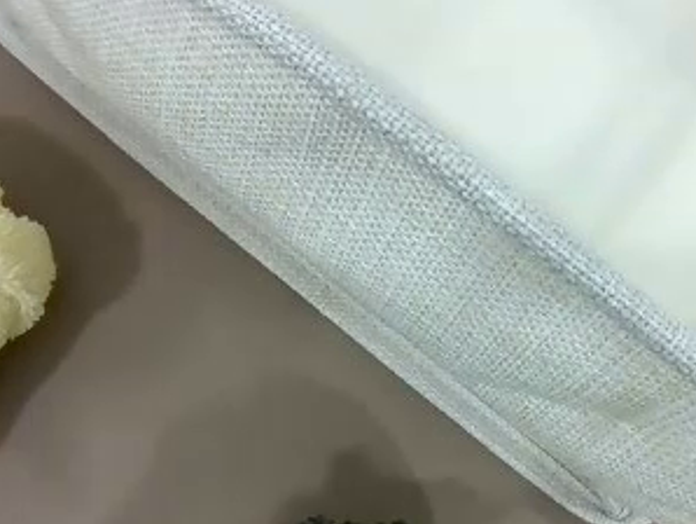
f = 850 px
As far as I can tell, the spot at column 608, row 164 is 264 mm from the camera.
The depth of the spot at column 290, row 490 is 236 mm.
Along the optical axis, the spot at column 388, row 466 is offset behind the spot at column 204, row 118 by 65 mm.
From the lens, the spot at column 353, row 8 is about 267 mm away.
The distance of the spot at column 388, row 466 from the spot at column 353, row 8 is about 145 mm.
In the real scene, the spot at column 85, row 513 and the spot at column 290, row 490 are separated by 61 mm, point to point.
